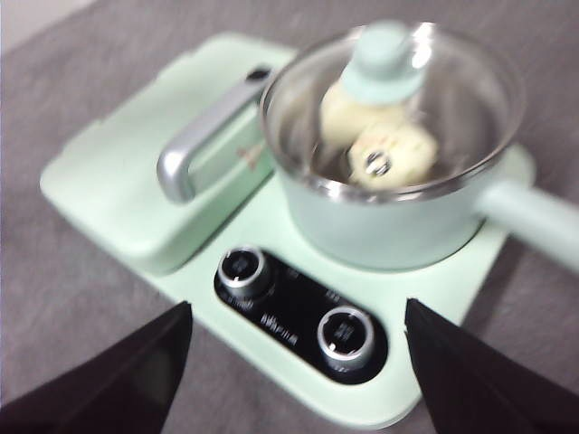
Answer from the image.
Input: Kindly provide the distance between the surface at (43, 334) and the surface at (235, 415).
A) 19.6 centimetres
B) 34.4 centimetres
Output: A
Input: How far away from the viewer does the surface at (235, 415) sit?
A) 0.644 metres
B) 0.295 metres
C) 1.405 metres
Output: B
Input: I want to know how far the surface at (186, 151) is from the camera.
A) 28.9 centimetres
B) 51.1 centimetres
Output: A
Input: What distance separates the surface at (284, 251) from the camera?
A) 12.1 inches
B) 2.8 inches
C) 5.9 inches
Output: A
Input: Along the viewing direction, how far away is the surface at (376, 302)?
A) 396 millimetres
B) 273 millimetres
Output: B
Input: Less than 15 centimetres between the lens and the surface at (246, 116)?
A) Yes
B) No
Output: B
